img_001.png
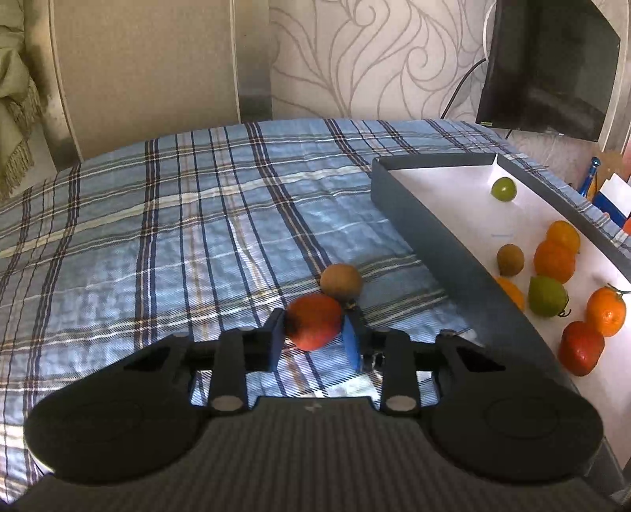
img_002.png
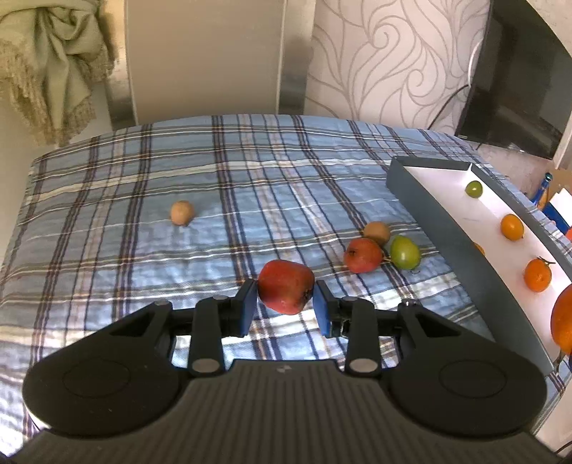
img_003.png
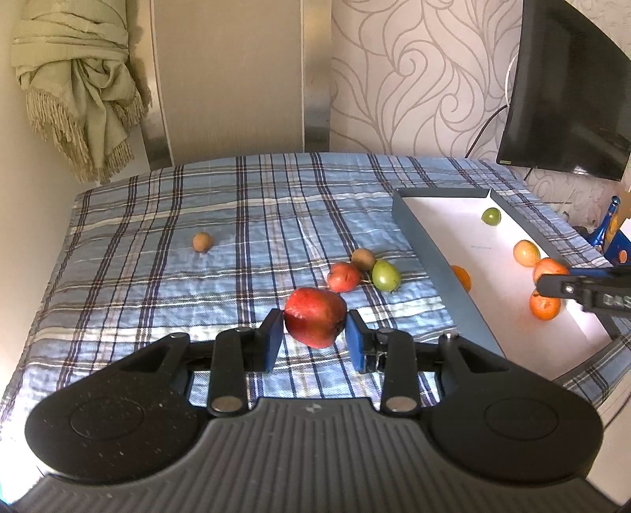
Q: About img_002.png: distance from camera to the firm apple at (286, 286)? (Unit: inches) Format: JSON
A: {"estimate_in": 5.5}
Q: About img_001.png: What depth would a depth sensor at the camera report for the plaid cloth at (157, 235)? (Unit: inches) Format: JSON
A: {"estimate_in": 8.9}
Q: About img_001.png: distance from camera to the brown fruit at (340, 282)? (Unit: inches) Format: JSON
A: {"estimate_in": 6.8}
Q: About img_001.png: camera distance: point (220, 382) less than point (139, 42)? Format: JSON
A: {"estimate": true}
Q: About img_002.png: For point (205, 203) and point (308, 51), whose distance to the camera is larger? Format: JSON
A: {"estimate": "point (308, 51)"}
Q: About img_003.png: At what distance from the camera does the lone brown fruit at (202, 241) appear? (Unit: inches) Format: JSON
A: {"estimate_in": 13.0}
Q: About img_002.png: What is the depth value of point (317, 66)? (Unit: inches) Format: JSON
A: {"estimate_in": 19.6}
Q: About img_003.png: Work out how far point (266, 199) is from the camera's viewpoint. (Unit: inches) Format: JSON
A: {"estimate_in": 16.8}
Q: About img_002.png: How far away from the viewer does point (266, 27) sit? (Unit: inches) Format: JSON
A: {"estimate_in": 15.0}
